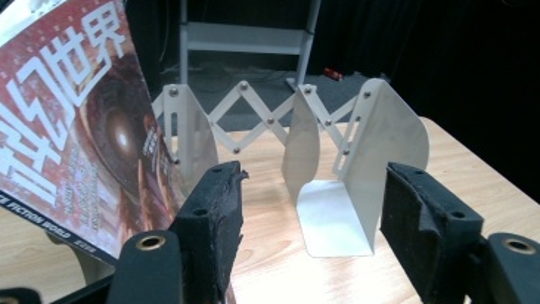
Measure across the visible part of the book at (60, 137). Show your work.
Actual size ≈ 13.2 cm
Endpoints: (24, 26), (100, 260)
Size in pixels = √((100 - 24)² + (260 - 26)²) = 246 px
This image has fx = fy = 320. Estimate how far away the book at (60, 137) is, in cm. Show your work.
Depth = focal length · actual size / size in pixels = 320 · 13.2 / 246 = 17.2 cm
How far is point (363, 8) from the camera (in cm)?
223.4
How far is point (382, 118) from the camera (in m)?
0.39
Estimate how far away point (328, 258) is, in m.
0.38
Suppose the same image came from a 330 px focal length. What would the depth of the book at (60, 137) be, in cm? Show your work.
Depth = focal length · actual size / size in pixels = 330 · 13.2 / 246 = 17.7 cm
